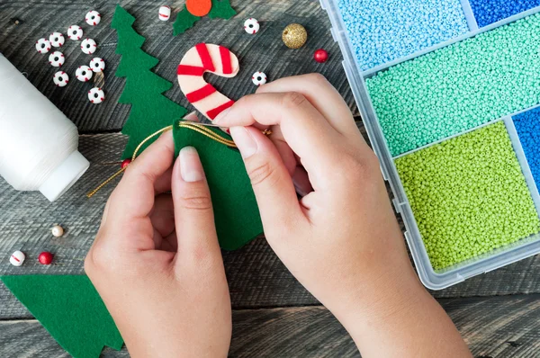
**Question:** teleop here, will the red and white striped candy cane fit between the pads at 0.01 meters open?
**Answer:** no

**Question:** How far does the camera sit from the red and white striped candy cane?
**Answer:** about 0.476 meters

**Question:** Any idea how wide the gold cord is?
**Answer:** about 0.002 meters

